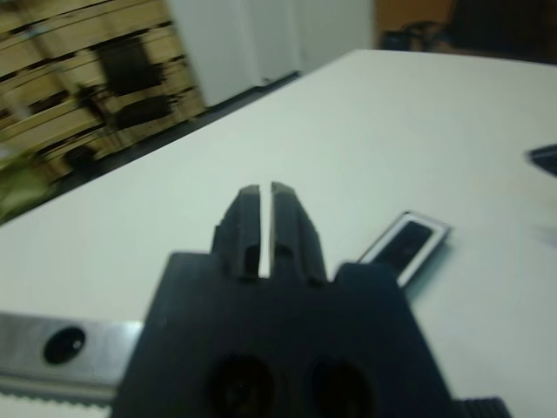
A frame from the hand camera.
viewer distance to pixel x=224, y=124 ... 0.65 meters.
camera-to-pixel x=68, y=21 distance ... 1.84 meters.
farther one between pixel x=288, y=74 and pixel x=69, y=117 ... Pixel x=288, y=74.
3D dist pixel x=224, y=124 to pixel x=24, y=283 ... 0.50 meters.
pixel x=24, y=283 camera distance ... 0.36 meters.
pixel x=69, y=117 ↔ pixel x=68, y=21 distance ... 0.69 meters.
